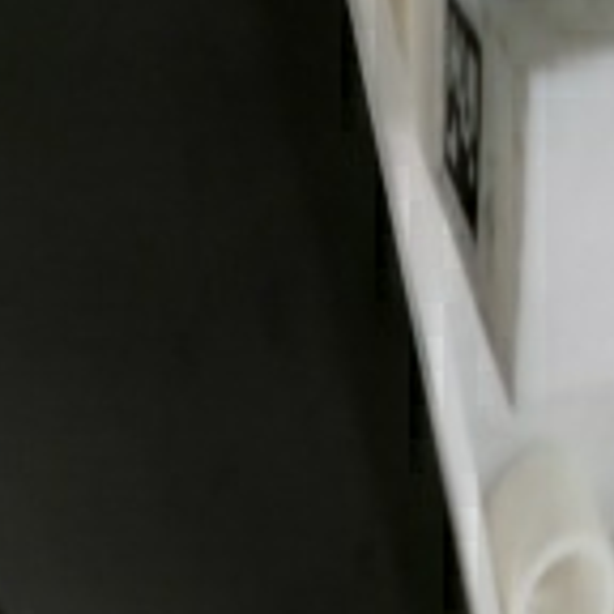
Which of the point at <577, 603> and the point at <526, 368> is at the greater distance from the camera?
The point at <577, 603>.
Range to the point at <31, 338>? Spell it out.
Twenty centimetres.
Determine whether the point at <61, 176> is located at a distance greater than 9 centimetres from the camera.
Yep.
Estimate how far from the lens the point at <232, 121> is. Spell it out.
Nineteen centimetres.
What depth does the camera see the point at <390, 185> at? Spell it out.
Seventeen centimetres.
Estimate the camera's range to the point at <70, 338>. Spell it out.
Twenty centimetres.
